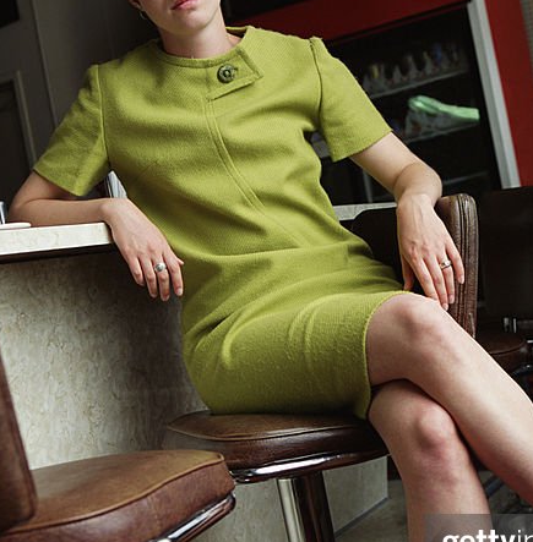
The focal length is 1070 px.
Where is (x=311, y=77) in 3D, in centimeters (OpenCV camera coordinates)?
(8, -33, 186)

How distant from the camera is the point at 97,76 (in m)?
1.83

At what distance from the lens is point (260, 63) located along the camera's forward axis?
6.00 ft

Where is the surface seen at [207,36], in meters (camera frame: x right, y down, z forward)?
(-0.10, -0.39, 1.81)

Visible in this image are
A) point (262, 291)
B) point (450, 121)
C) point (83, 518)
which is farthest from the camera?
point (450, 121)

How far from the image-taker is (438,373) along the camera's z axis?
138cm

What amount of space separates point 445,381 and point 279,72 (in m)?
0.70

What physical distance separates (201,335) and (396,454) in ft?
1.35

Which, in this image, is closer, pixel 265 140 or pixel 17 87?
pixel 265 140

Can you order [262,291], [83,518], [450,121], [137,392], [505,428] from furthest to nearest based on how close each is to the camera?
[450,121] → [137,392] → [262,291] → [505,428] → [83,518]

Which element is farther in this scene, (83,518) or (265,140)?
(265,140)

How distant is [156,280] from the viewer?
5.23 ft

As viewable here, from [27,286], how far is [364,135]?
0.63 meters

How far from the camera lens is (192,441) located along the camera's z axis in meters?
1.49

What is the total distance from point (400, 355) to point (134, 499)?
0.49 m

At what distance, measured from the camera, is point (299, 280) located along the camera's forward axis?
1.65 m

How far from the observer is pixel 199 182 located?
1722 mm

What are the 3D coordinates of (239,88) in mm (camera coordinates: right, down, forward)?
(-43, -299, 1792)

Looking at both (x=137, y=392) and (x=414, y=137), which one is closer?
(x=137, y=392)

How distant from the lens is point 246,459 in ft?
4.63

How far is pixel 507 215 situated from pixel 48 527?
1664mm

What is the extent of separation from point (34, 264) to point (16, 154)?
12.3 ft

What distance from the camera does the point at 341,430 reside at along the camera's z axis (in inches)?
57.6
